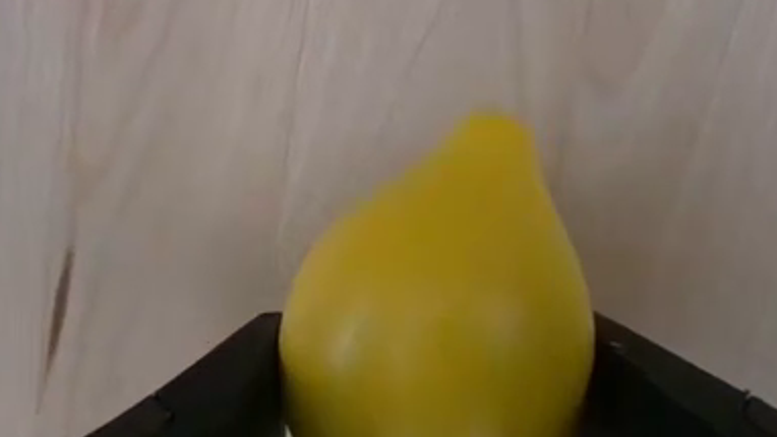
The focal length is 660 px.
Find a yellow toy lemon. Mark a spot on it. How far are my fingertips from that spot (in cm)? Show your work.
Where the fingertips would meet: at (406, 343), depth ≈ 11.0 cm
Yellow toy lemon: at (436, 326), depth ≈ 7.5 cm
Forward = object depth − fingertip depth = 7.5 − 11.0 = -3.5 cm
Right of the fingertips ≈ 0.0 cm
Down from the fingertips ≈ -0.8 cm
Distance = √(forward² + right² + down²) = √((-3.5)² + 0.0² + (-0.8)²) = 3.6 cm
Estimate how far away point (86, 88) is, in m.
0.122
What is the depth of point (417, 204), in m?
0.084
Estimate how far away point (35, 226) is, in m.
0.127
